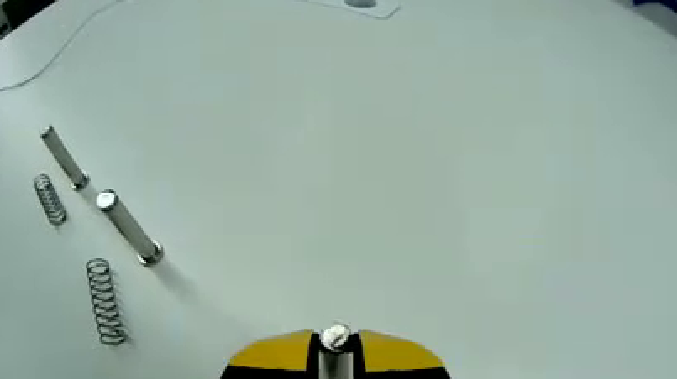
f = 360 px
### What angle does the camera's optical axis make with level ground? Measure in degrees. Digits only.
53

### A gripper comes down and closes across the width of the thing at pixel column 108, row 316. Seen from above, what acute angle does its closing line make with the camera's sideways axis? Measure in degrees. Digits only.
31

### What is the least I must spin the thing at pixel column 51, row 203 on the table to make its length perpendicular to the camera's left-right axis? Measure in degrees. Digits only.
55

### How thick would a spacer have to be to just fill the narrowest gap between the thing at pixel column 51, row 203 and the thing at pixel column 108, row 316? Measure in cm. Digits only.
5

